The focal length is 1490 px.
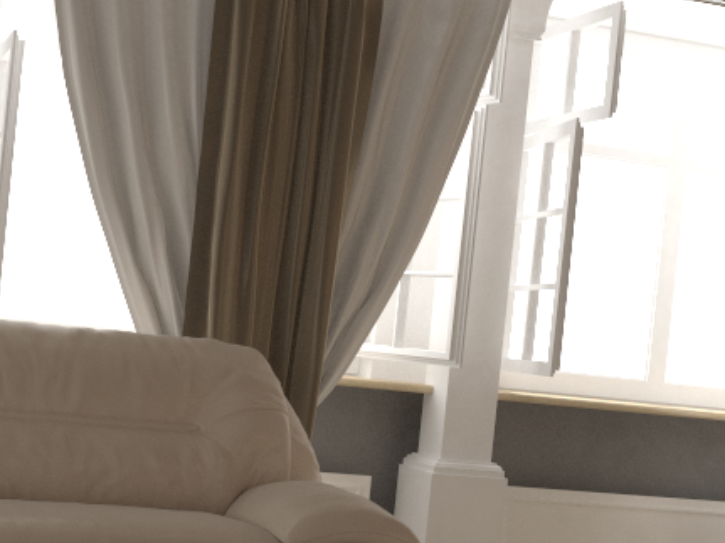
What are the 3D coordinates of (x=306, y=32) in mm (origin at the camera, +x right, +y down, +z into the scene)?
(-179, -755, 4769)

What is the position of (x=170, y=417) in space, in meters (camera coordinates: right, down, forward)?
(-0.50, 0.38, 3.86)

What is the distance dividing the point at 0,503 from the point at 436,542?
2.27 meters

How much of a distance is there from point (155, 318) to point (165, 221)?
0.31 metres

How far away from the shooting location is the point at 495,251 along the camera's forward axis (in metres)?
5.45

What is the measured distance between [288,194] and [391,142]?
43 centimetres

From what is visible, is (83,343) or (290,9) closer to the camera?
(83,343)

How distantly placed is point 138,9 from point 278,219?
0.78 m

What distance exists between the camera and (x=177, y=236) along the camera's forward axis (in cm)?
469

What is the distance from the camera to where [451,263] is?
5.47m

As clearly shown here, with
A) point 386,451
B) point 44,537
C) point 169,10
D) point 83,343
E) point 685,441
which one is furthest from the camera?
point 685,441

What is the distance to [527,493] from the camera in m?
5.77

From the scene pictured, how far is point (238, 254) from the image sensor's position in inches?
182

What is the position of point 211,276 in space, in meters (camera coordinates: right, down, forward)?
(-0.46, 0.02, 4.55)

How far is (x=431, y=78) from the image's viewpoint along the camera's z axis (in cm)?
494

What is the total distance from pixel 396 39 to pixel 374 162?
1.32 feet

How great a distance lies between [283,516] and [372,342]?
7.39 ft

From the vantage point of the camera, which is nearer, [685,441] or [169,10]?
[169,10]

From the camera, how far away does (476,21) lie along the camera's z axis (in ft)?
16.6

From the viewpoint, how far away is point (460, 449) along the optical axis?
5.39m

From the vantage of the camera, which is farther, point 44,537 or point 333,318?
point 333,318

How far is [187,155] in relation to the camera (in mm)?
4661

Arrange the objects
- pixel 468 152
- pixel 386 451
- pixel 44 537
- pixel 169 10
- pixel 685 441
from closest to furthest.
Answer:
1. pixel 44 537
2. pixel 169 10
3. pixel 468 152
4. pixel 386 451
5. pixel 685 441
